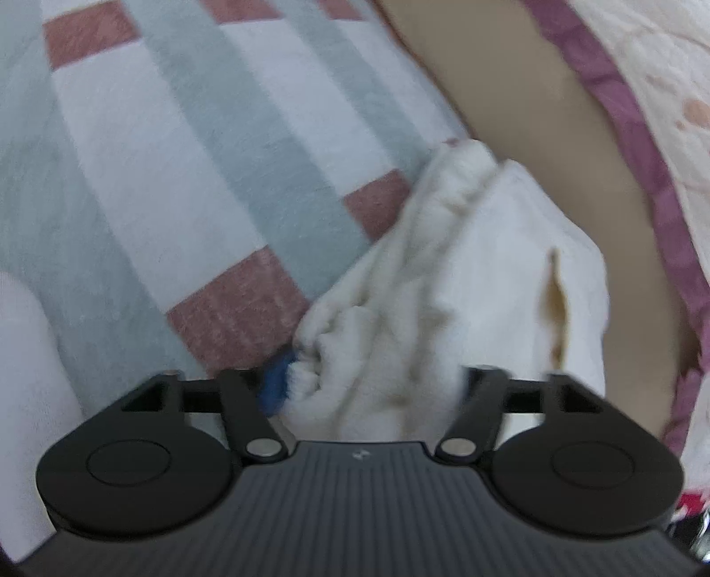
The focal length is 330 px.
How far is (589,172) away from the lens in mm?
301

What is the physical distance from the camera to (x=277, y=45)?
0.706 ft

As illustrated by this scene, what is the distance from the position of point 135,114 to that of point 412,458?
21.3cm

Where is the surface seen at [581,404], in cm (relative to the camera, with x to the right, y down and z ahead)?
(6.5, 3.4, 7.8)

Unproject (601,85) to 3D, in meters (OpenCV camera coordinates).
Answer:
(0.260, -0.222, 0.237)

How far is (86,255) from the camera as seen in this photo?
0.118 meters

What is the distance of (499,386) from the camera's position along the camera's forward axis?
92 millimetres

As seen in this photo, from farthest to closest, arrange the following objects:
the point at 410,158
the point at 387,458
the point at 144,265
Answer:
the point at 410,158
the point at 144,265
the point at 387,458

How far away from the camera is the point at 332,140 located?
0.225m

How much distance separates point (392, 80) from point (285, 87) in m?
0.150

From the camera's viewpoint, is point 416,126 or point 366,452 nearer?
point 366,452

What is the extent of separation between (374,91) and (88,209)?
26.4 cm

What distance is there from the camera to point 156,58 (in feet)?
0.482

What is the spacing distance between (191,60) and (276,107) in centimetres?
7.4

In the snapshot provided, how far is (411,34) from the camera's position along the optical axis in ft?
1.112

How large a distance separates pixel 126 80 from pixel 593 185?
17.78 inches

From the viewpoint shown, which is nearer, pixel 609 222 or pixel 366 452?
pixel 366 452

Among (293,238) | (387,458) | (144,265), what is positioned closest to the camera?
(387,458)

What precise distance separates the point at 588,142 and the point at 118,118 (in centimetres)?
43.0

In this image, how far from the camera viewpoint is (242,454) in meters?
0.061

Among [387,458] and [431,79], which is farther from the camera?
[431,79]

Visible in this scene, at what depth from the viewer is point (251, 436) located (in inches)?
2.63

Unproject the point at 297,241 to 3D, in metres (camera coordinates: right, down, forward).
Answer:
(-0.039, -0.029, 0.194)
